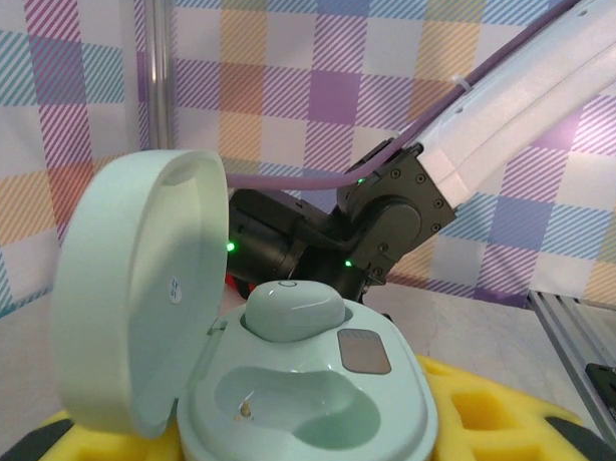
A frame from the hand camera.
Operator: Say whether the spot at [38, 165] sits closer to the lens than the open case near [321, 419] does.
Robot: No
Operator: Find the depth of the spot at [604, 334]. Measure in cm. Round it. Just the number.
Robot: 59
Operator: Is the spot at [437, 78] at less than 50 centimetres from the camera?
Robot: No
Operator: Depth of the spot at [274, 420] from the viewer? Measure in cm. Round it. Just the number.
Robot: 6
